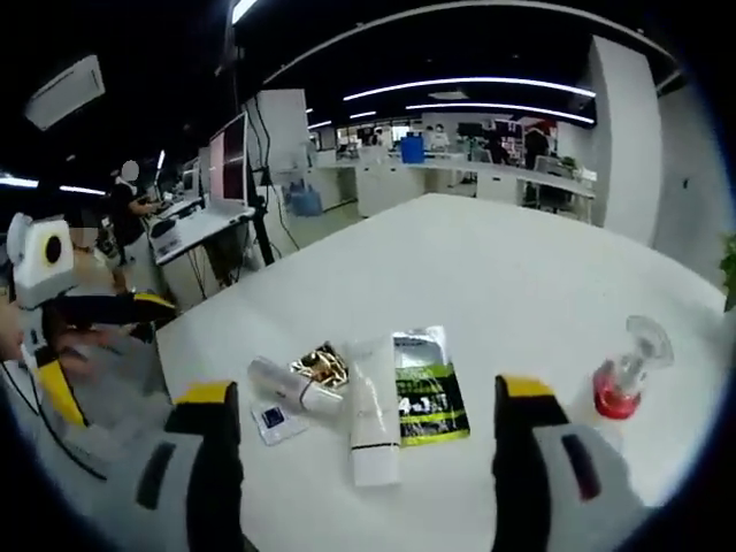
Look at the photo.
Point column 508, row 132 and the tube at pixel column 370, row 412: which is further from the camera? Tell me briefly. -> Looks like point column 508, row 132.
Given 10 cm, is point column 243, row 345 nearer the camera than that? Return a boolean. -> False
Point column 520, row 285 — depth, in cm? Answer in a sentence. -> I'd say 37.5 cm.
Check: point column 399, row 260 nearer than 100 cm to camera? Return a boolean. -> True
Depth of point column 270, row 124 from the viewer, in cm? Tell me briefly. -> About 357.0 cm from the camera.
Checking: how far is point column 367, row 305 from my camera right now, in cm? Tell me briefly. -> 38.2 cm.
